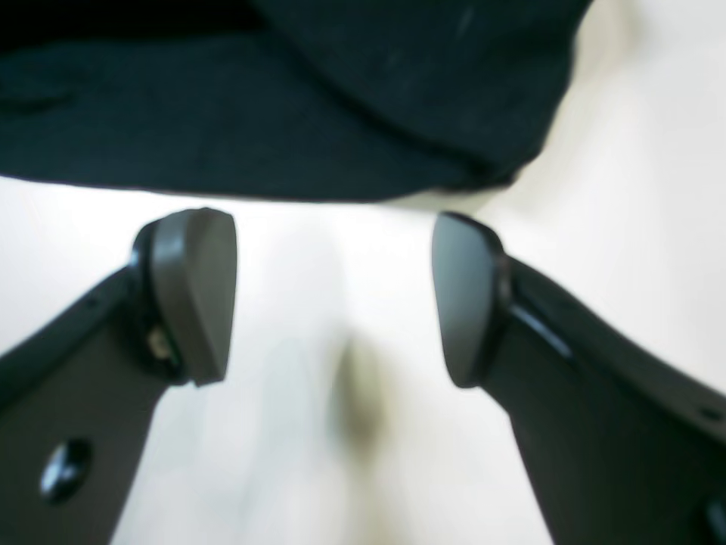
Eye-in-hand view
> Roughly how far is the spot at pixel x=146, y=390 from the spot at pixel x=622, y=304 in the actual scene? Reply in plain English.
Straight-line distance, the spot at pixel x=146, y=390 to the spot at pixel x=622, y=304: 16.3 cm.
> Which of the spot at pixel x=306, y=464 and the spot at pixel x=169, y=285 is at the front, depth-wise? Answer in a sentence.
Depth-wise, of the spot at pixel x=306, y=464 and the spot at pixel x=169, y=285, the nearer is the spot at pixel x=169, y=285.
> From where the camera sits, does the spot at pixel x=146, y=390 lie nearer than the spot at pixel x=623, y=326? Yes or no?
Yes.
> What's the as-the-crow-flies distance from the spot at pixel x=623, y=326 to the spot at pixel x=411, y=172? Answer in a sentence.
As the crow flies, the spot at pixel x=623, y=326 to the spot at pixel x=411, y=172 is 9.7 cm.
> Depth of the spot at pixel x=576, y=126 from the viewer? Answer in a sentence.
Relative to the camera, the spot at pixel x=576, y=126 sits at a depth of 18.0 cm.
